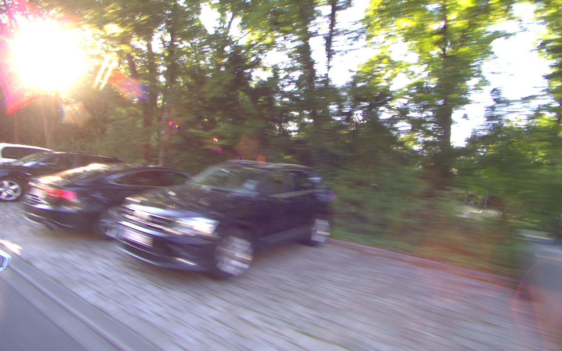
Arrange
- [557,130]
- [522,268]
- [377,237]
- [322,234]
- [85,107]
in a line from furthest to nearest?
[85,107], [557,130], [377,237], [322,234], [522,268]

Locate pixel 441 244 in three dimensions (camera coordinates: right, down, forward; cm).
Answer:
(341, 125, 617)

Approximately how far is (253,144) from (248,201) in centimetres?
551

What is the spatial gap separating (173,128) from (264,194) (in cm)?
815

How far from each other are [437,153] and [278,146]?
16.7ft

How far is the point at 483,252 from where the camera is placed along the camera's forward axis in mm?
5674

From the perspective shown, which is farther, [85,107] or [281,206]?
[85,107]

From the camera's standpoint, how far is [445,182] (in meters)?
8.11

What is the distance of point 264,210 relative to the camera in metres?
4.29

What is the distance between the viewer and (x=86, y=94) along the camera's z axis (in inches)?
669

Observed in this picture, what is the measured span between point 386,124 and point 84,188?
24.5ft

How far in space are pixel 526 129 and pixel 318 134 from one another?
553 cm

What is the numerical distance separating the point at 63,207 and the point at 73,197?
190mm

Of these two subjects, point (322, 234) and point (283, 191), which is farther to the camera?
point (322, 234)

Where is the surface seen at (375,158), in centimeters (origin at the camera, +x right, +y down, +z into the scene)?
(276, -69, 852)

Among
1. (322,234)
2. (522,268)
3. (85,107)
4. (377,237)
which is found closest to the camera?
(522,268)

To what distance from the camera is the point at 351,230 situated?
705cm

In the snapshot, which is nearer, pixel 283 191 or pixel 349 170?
pixel 283 191

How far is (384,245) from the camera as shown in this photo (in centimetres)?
634

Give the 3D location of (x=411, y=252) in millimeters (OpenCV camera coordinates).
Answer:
(2675, 1389, 5990)

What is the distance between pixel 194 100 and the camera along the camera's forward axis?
9.05m

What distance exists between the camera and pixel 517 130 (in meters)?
7.78

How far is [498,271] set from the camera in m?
5.19
